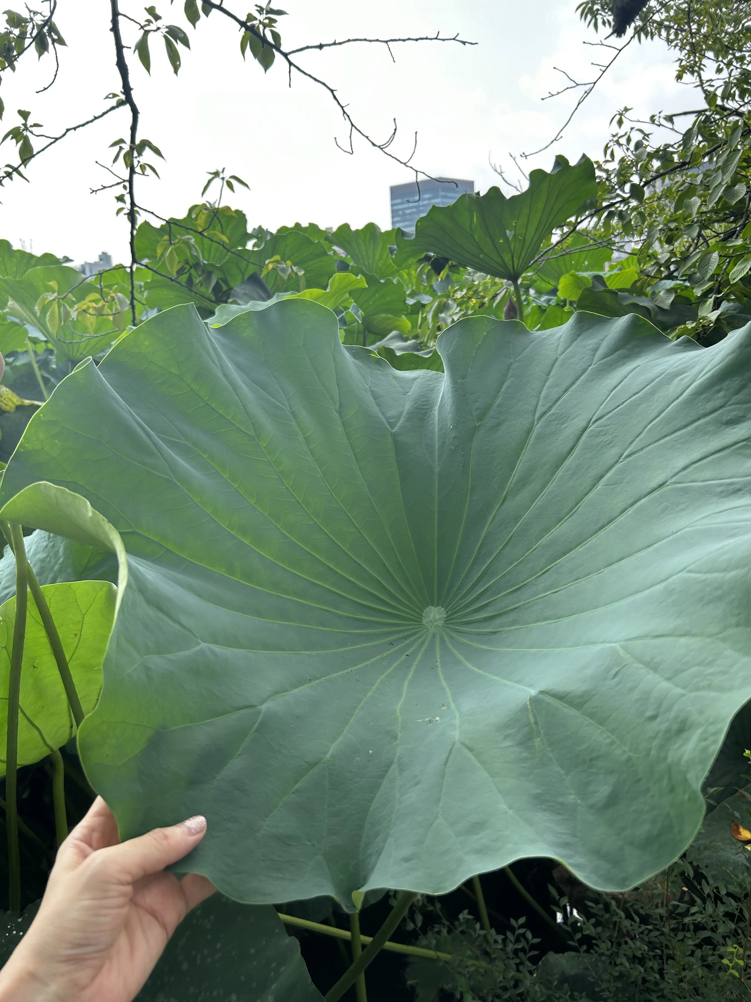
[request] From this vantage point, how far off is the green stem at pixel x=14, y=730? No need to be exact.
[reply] 107 centimeters.
